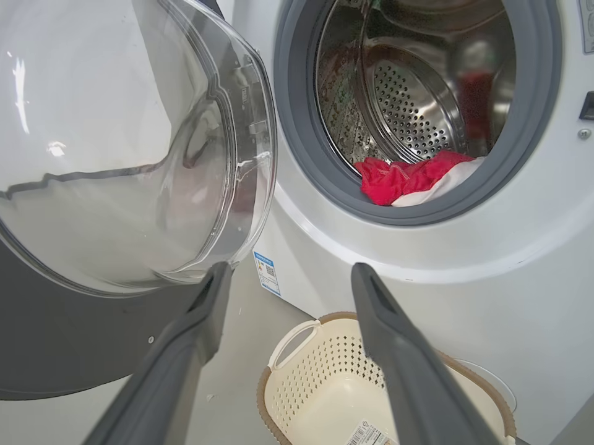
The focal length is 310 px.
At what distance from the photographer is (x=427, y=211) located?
397 millimetres

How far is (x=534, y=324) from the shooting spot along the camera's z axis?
1.131 feet

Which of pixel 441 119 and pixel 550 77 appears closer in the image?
pixel 550 77

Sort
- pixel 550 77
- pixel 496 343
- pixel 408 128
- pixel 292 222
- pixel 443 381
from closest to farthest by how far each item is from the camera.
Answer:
pixel 443 381
pixel 550 77
pixel 496 343
pixel 292 222
pixel 408 128

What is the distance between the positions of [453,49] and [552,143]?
0.451m

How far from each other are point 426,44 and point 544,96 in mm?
476

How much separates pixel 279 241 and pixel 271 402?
1.005 feet

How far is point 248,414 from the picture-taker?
20.89 inches

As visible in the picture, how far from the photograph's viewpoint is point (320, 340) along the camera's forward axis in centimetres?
52.3

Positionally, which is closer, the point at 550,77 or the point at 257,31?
the point at 550,77

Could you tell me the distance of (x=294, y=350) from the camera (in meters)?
0.487

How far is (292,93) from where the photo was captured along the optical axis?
18.91 inches

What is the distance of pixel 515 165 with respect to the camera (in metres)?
0.314

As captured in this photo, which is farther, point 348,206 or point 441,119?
point 441,119

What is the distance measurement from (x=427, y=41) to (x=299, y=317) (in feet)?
2.198

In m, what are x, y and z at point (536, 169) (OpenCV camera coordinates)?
(0.231, -0.051, 0.303)

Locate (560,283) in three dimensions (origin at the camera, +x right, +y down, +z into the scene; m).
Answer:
(0.269, 0.063, 0.308)

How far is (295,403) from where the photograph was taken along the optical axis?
50.4 cm

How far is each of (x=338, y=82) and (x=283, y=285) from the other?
496 mm

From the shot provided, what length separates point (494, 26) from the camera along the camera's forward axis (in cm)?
57.1

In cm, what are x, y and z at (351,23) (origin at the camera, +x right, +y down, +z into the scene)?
(11.6, -43.1, 68.8)

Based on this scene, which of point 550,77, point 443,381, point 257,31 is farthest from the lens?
point 257,31

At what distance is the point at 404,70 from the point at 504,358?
620mm
